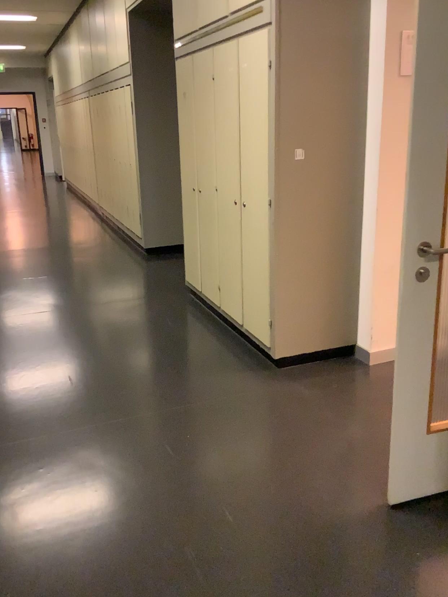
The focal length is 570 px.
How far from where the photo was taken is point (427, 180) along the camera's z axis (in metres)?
1.82

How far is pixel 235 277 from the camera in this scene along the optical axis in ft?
12.0

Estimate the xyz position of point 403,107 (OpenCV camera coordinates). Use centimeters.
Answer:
(93, -99, 295)

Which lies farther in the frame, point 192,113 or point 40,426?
point 192,113

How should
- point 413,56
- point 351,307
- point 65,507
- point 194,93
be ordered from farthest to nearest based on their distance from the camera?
point 194,93, point 351,307, point 65,507, point 413,56

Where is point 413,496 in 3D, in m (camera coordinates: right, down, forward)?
(0.70, 0.74, 2.18)

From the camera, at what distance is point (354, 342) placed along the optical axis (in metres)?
3.47

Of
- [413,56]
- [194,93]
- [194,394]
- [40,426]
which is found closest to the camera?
[413,56]

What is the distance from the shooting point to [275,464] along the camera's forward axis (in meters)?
2.43

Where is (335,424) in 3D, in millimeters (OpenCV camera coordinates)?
(522, 587, 2731)

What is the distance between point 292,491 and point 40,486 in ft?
3.27

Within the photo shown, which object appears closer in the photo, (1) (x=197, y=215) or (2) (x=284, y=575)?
(2) (x=284, y=575)

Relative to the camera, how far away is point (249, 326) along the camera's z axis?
3.55 metres

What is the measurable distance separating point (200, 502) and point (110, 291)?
2.87 metres

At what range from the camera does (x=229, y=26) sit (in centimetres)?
320

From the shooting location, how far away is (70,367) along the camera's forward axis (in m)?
3.40

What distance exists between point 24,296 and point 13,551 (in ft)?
9.89

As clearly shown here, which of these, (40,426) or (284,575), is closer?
(284,575)

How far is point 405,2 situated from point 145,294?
2.86m

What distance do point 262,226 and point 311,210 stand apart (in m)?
0.28

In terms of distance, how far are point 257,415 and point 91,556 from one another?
1.10 metres

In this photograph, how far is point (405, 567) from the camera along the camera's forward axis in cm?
189

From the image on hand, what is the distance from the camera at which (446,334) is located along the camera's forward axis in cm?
200
